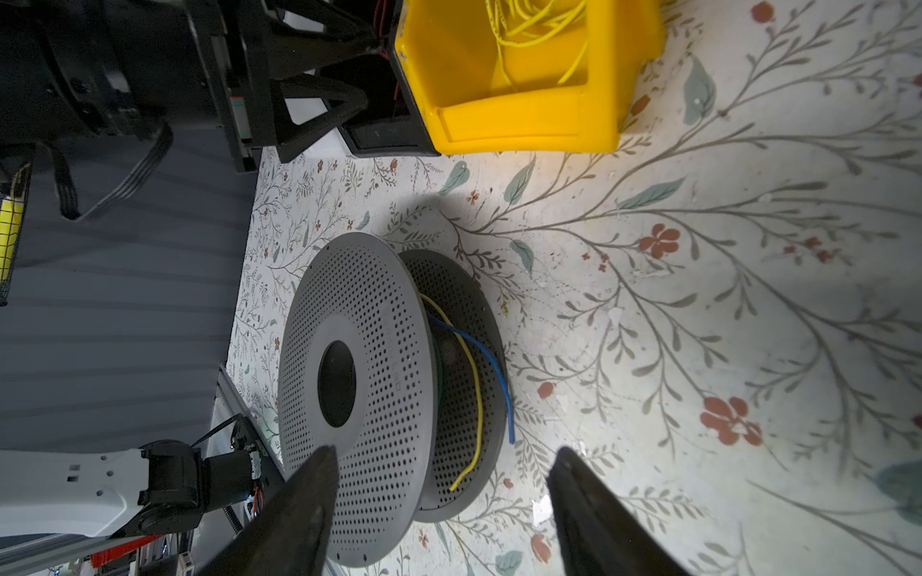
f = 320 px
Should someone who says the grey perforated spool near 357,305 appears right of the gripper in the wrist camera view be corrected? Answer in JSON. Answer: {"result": "yes"}
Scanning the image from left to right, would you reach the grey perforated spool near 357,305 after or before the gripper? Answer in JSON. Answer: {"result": "before"}
